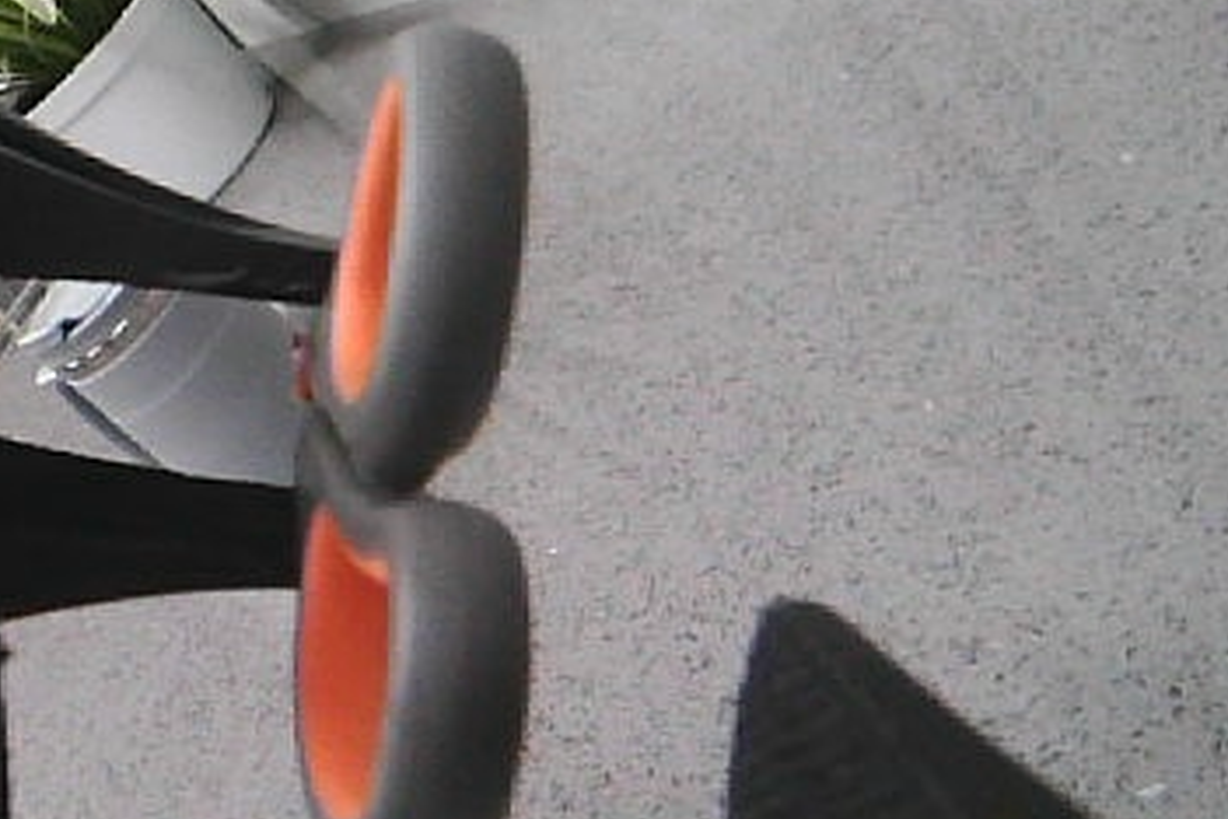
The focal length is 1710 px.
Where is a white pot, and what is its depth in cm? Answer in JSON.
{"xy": [169, 103], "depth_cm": 111.9}
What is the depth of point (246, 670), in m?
0.705
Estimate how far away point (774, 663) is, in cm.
10.6
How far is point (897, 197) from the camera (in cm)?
59.8
